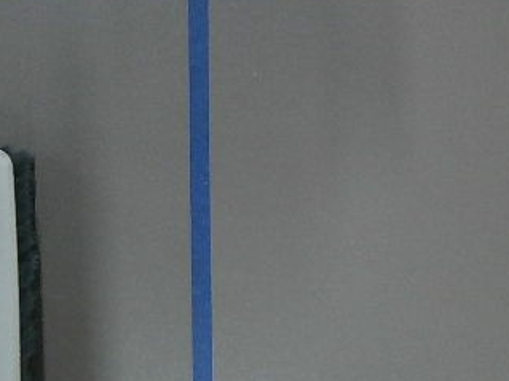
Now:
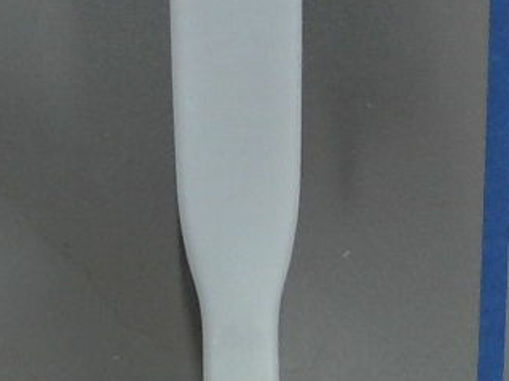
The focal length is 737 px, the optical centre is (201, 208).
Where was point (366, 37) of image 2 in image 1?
[102, 277]
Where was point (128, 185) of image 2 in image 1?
out of view
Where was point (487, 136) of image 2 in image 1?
[193, 348]
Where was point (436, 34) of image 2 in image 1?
[153, 275]
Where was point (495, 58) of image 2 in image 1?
[196, 292]
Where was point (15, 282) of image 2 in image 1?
out of view
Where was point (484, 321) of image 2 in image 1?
out of view
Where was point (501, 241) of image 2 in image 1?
out of view
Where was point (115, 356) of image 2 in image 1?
out of view
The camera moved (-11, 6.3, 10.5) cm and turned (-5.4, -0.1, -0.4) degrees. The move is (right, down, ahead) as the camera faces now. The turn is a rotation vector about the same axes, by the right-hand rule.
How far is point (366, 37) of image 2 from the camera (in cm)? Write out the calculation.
Same point in image 1: (102, 277)
Lens distortion: small
With the camera's turn undone = (102, 277) rotated by (5.4, 0.1, 0.4) degrees = (103, 207)
Shift in x = 103 - 366 = -263 px
Pixels from centre = 103 - 201 = -98 px
Depth = (focal length * move right - pixels from centre * move ahead) / shift = (737 * (-11) - (-98) * 10.5) / (-263) = (-8107 - (-1029)) / (-263) = -7078 / (-263) = 26.9 cm
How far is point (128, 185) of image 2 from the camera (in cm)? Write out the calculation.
Same point in image 1: out of view, so can't triangulate
Estimated depth ~ 27.8 cm
